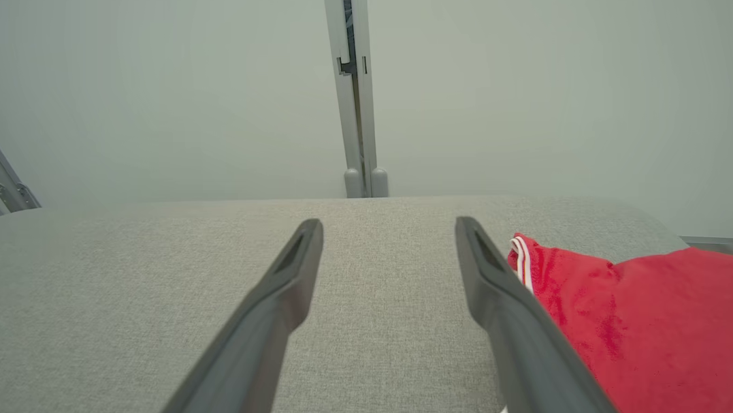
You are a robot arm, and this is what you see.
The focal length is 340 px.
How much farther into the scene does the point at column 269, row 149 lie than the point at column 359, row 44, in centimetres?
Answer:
15.6
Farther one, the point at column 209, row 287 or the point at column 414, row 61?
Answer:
point at column 414, row 61
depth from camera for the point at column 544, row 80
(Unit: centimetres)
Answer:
66.7
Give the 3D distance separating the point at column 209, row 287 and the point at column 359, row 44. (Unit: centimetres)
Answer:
55.9
